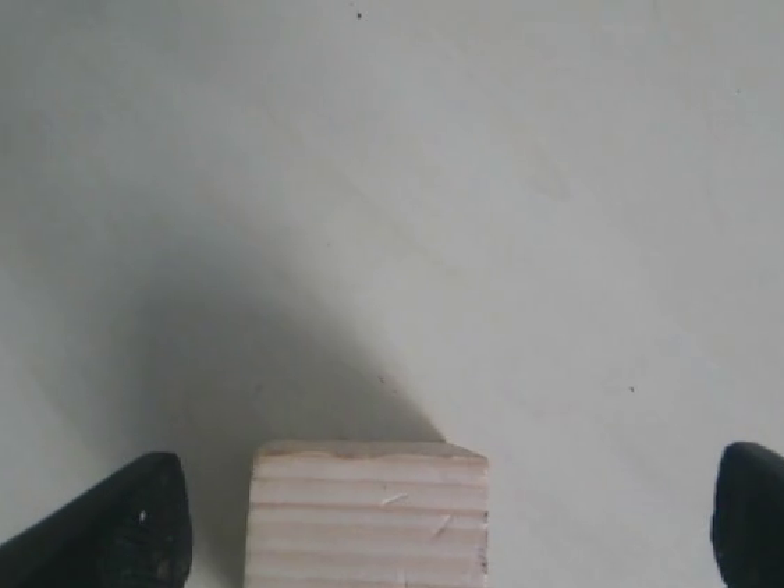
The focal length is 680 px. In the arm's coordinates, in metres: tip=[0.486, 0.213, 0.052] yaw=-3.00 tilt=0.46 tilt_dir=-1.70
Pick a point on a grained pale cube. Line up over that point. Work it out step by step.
Grained pale cube: pixel (366, 567)
Going straight down, the gripper lands at: (431, 475)
Offset right in the picture ≈ -0.013 m
Offset up in the picture ≈ -0.018 m
Picture right, in the arm's axes = (cos(yaw), sin(yaw)) = (cos(-3.00), sin(-3.00)) = (-0.990, -0.141)
Picture up, in the arm's axes = (-sin(yaw), cos(yaw)) = (0.141, -0.990)
Move = offset right × picture right + offset up × picture up = -0.013 × (-0.990, -0.141) + (-0.018) × (0.141, -0.990) = (0.010, 0.020) m
Target = tip + move = (0.486, 0.213) + (0.010, 0.020) = (0.496, 0.233) m
Distance to move = √(0.010² + 0.020²) = 0.022 m
Lined up before moving (within 0.02 m)? 0.022 ≥ 0.02, so no
